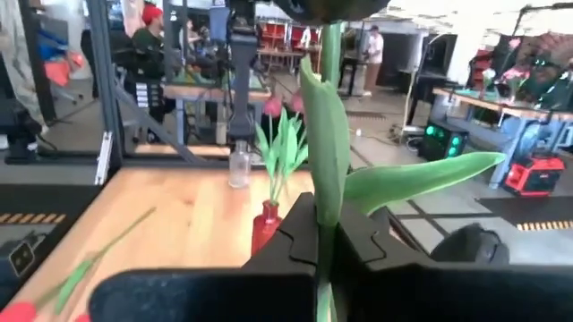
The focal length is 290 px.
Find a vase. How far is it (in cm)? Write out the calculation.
Pixel: (267, 222)
Endpoints: (251, 249), (277, 203)
Size in the image = √((277 - 251)² + (249 - 203)²) = 53 px
Real size ≈ 9.9 cm
Distance from the camera = focal length · real size / size in the image = 290 · 9.9 / 53 = 54.2 cm
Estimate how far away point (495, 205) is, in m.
2.664
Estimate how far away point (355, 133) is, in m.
4.374
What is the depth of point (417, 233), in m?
2.143
